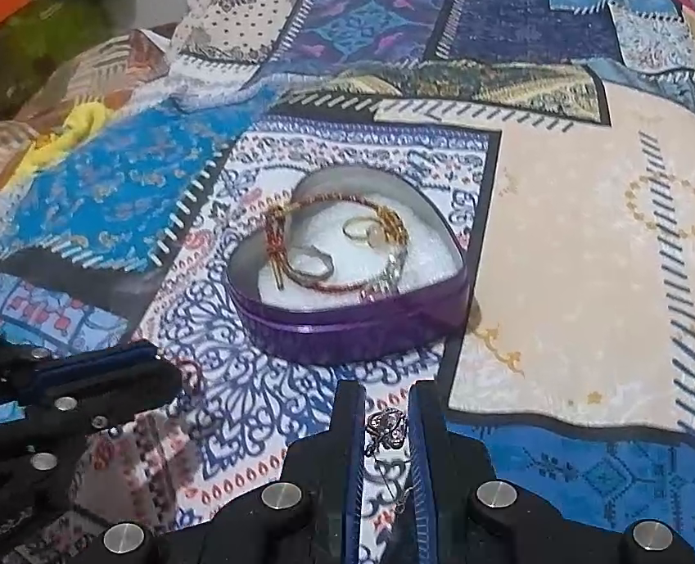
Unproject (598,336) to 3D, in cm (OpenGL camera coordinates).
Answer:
(10.6, -2.3, -19.6)

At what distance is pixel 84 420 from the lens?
5.47 inches

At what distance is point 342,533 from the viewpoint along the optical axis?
7.2 centimetres

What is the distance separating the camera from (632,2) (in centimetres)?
50.0

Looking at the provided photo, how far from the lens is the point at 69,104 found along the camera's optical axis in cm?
97.8

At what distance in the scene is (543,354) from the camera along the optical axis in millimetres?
196

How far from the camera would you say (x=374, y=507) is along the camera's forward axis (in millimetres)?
157

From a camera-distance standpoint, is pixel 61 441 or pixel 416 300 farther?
pixel 416 300

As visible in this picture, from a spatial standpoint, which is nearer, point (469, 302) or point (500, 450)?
point (500, 450)

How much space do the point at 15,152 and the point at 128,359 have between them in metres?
0.93

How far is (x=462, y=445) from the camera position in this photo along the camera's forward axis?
0.09 meters

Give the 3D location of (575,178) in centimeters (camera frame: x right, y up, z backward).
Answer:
(13.1, 6.0, -26.6)

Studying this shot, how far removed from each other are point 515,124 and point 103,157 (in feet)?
1.03

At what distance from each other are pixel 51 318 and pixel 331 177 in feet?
0.58

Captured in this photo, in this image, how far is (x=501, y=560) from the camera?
6.7 centimetres

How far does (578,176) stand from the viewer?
26.7cm

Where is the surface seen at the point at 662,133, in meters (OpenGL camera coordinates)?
(0.211, 0.100, -0.282)

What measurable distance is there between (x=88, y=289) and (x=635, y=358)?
0.29 m

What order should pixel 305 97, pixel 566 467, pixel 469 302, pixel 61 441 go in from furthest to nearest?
pixel 305 97
pixel 469 302
pixel 566 467
pixel 61 441

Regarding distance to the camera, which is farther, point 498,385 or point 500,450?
point 498,385

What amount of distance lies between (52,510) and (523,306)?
19.7cm

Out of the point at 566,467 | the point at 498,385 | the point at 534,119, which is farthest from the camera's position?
the point at 534,119

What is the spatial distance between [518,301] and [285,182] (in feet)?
0.49
